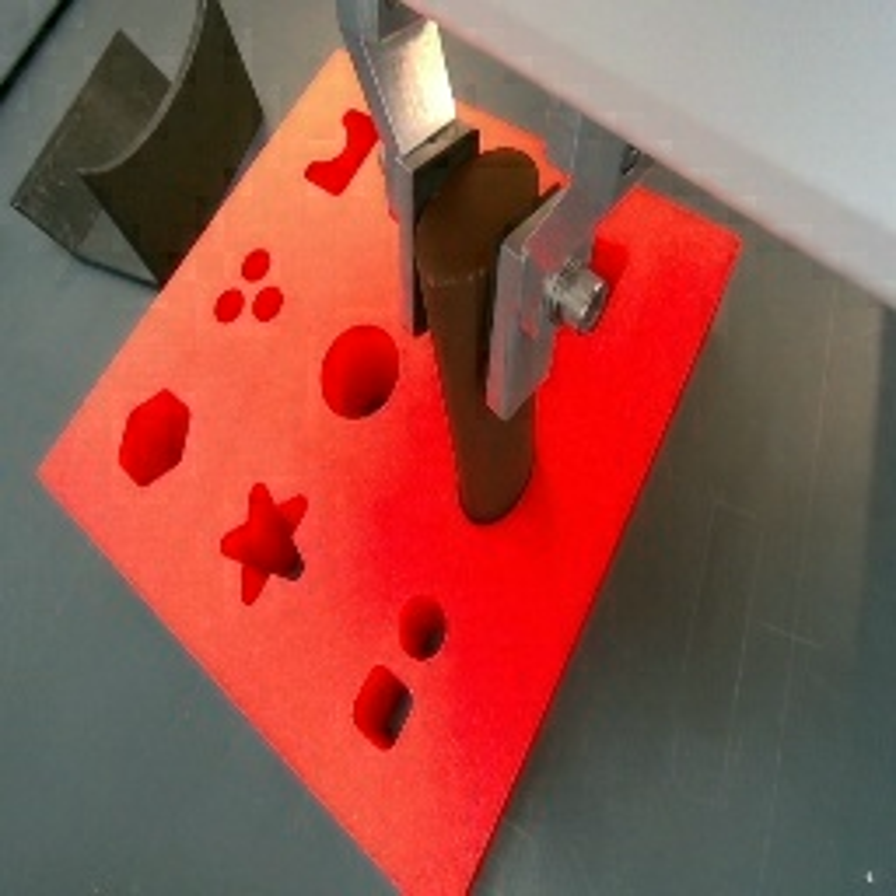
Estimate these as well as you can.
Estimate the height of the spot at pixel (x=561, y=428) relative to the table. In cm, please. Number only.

4.9

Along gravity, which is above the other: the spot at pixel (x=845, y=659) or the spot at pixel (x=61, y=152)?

spot at pixel (x=61, y=152)

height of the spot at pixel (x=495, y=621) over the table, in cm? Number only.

4.9

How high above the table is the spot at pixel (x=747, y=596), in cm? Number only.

0.0

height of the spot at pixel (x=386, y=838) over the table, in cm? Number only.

4.9

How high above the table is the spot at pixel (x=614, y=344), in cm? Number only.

4.9

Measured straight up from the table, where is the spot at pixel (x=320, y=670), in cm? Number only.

4.9

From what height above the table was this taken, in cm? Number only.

24.3

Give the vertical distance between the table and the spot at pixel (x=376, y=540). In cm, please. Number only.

4.9

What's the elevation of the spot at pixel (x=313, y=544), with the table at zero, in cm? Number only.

4.9

